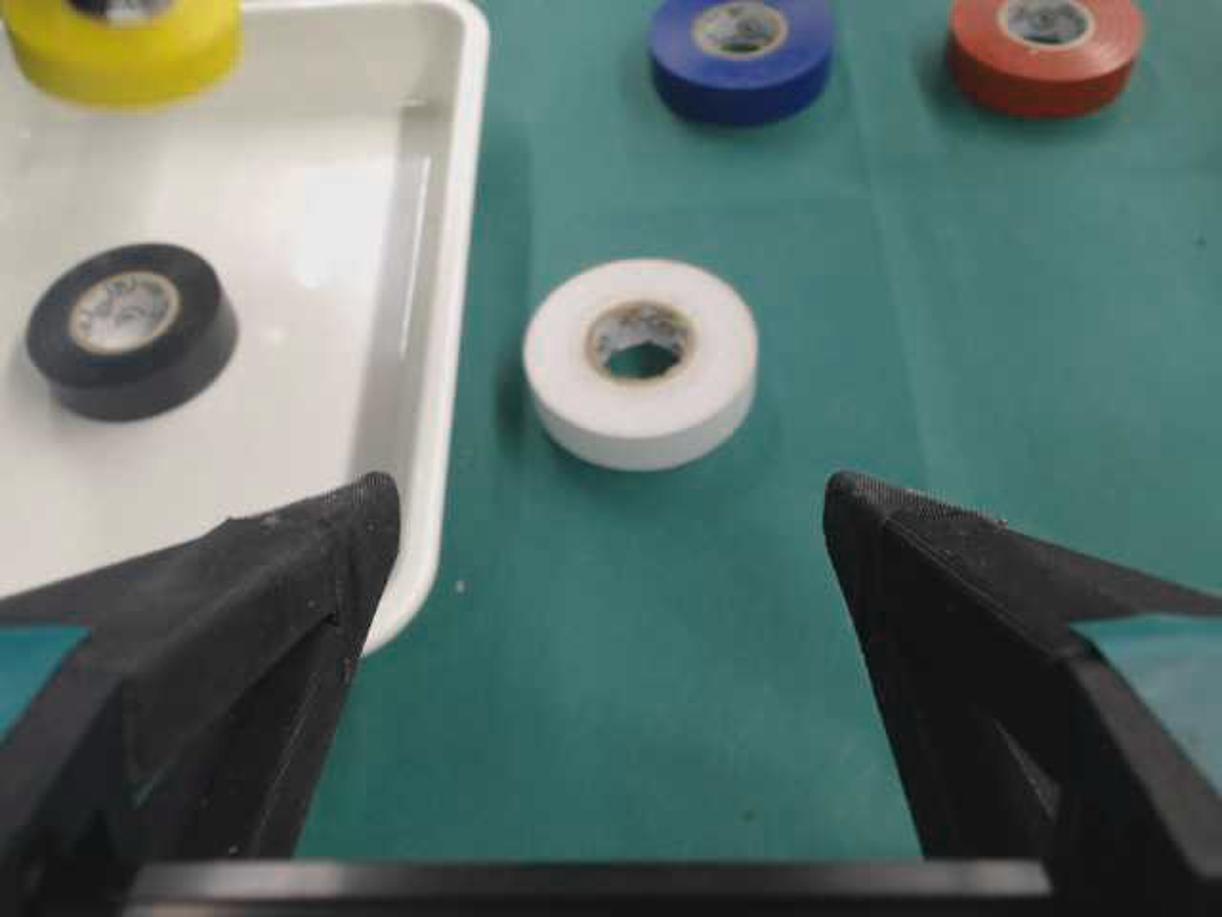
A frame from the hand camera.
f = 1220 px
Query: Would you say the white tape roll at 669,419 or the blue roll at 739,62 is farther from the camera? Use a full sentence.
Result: As for the white tape roll at 669,419 and the blue roll at 739,62, the farther away is the blue roll.
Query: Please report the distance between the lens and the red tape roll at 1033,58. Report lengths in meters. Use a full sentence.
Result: The range from the camera to the red tape roll at 1033,58 is 0.464 m.
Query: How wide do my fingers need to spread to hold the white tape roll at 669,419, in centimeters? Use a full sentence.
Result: Side to side, the width of the white tape roll at 669,419 is about 7.3 cm.
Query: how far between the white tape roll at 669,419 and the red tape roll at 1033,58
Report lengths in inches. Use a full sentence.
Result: Taking depth into account, the white tape roll at 669,419 and the red tape roll at 1033,58 are 8.7 in apart.
